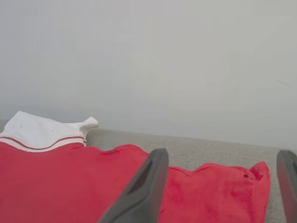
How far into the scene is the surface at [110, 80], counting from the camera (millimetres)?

Around 564mm

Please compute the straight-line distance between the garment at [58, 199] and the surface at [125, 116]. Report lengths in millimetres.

Around 294mm

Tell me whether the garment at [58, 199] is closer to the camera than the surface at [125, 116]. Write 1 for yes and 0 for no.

1

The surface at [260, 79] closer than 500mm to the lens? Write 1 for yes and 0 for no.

1

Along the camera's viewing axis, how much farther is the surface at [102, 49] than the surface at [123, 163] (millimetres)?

Around 190mm

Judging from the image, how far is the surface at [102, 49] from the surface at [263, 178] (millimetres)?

Around 385mm

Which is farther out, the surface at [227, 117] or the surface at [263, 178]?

The surface at [227, 117]

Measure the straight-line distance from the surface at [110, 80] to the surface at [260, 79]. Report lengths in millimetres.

Around 286mm

